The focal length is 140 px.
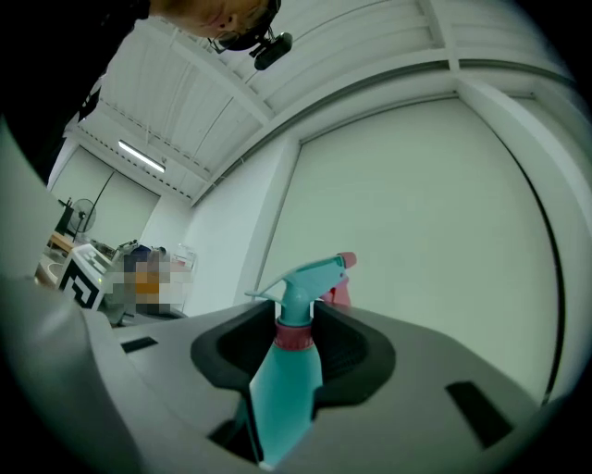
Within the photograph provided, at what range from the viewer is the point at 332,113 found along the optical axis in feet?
3.328

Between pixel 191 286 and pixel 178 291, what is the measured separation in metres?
0.168

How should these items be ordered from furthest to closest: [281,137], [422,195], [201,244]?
1. [201,244]
2. [281,137]
3. [422,195]

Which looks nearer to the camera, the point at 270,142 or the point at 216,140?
the point at 270,142

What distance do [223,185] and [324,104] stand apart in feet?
6.230

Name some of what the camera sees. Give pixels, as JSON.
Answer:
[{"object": "teal plastic spray bottle", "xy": [286, 371]}]

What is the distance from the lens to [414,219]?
47.8 centimetres

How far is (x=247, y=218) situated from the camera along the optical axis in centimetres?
96.3

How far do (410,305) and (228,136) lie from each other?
256.1cm

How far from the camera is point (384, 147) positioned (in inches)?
27.96

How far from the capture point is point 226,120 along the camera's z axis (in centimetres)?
145.5

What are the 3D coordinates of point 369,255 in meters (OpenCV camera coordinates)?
(0.295, 0.096, 0.542)

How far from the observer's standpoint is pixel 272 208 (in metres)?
0.967

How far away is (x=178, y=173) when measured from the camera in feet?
8.447

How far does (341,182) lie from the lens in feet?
2.633

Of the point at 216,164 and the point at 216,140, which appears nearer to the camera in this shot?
the point at 216,140

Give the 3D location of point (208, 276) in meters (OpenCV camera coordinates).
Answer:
(-0.735, 0.361, 0.997)

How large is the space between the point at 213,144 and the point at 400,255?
2705 mm
